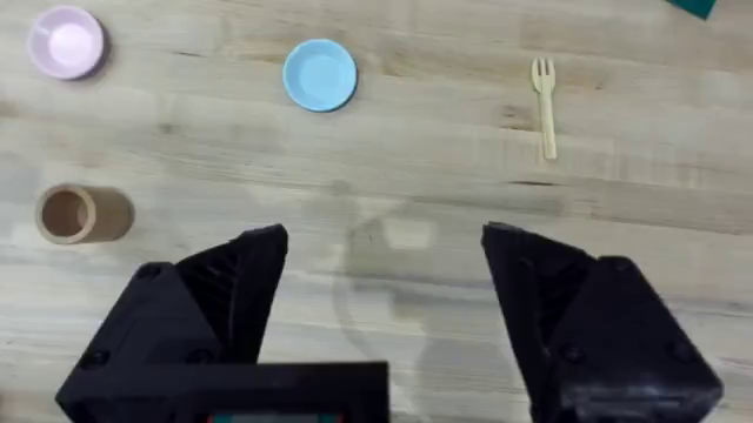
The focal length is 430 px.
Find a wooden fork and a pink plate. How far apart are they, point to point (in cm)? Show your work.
Wooden fork: at (544, 107), depth ≈ 47.8 cm
Pink plate: at (66, 44), depth ≈ 46.3 cm
Difference across the image ≈ 52.5 cm
Depth difference = 47.8 − 46.3 = 1.5 cm
Distance = √(difference across the image² + depth difference²) = √(52.5² + 1.5²) = 52.5 cm
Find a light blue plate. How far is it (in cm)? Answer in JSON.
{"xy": [319, 75], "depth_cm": 47.0}
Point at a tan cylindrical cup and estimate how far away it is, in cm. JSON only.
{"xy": [82, 214], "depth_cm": 44.2}
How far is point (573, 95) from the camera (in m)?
0.48
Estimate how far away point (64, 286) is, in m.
0.46
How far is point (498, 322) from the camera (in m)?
0.47
